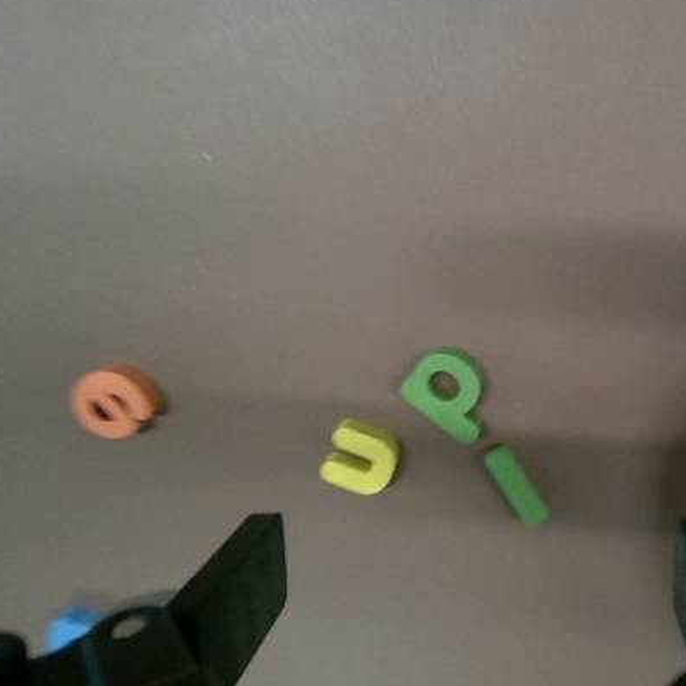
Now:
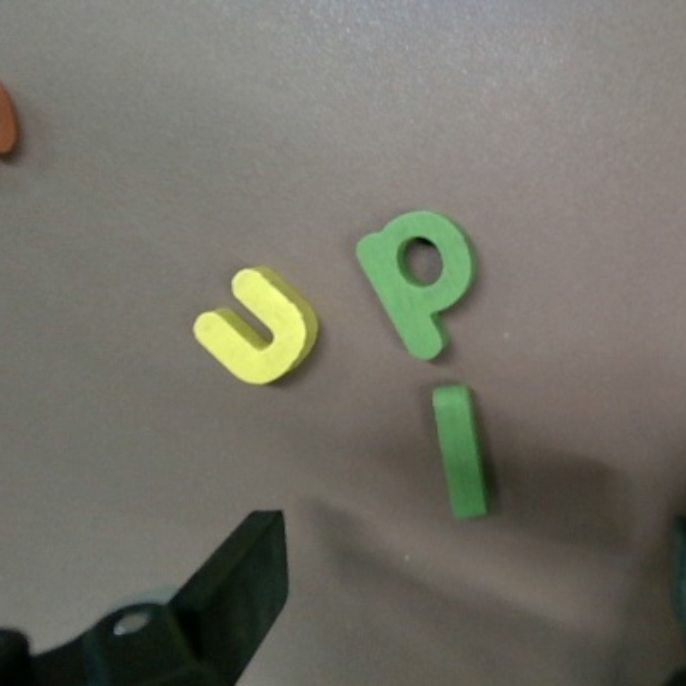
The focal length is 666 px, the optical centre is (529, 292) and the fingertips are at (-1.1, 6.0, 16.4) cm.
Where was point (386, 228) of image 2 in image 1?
[415, 374]
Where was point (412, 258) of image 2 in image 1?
[438, 385]
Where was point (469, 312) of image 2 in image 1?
[488, 401]
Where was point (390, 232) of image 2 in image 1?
[418, 375]
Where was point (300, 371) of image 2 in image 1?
[398, 473]
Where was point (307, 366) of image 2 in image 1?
[400, 468]
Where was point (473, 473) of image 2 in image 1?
[531, 496]
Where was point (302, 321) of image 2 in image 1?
[387, 447]
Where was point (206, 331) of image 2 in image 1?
[330, 474]
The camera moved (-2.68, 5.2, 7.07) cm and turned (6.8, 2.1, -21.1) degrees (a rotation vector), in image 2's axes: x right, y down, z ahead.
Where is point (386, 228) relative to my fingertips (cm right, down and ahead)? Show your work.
Match in image 1: (415, 374)
Lens distortion: small
Corrected for the turn = (415, 374) rotated by (-6.8, -2.1, 21.1) degrees = (351, 402)
Disparity in y = 402 − 228 = 174 px
Pixels from centre = 402 − 292 = 110 px
Depth = (focal length × move down − pixels from centre × move ahead) ÷ disparity = (666 × 5.2 − 110 × 7.07) ÷ 174 = (3463.2 − 777.7) ÷ 174 = 2685.5 ÷ 174 = 15.4 cm
Right of the camera = (x − centre x) × depth ÷ focal length = (386 − 529) × 15.4 ÷ 666 = -3.3 cm
Down from the camera = (y − centre y) × depth ÷ focal length = (228 − 292) × 15.4 ÷ 666 = -1.5 cm
From the fingertips = (right, down, depth) − fingertips = (-3.3, -1.5, 15.4) − (-1.1, 6.0, 16.4) = (-2.2, -7.5, -1.0) cm
Between the fingers? no
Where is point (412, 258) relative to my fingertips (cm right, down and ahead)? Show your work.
Match in image 1: (438, 385)
Lens distortion: small
Corrected for the turn = (438, 385) rotated by (-6.8, -2.1, 21.1) degrees = (369, 421)
Disparity in y = 421 − 258 = 163 px
Pixels from centre = 421 − 292 = 129 px
Depth = (focal length × move down − pixels from centre × move ahead) ÷ disparity = (666 × 5.2 − 129 × 7.07) ÷ 163 = (3463.2 − 912.03) ÷ 163 = 2551.17 ÷ 163 = 15.7 cm
Right of the camera = (x − centre x) × depth ÷ focal length = (412 − 529) × 15.7 ÷ 666 = -2.8 cm
Down from the camera = (y − centre y) × depth ÷ focal length = (258 − 292) × 15.7 ÷ 666 = -0.8 cm
From the fingertips = (right, down, depth) − fingertips = (-2.8, -0.8, 15.7) − (-1.1, 6.0, 16.4) = (-1.7, -6.8, -0.7) cm
Between the fingers? no
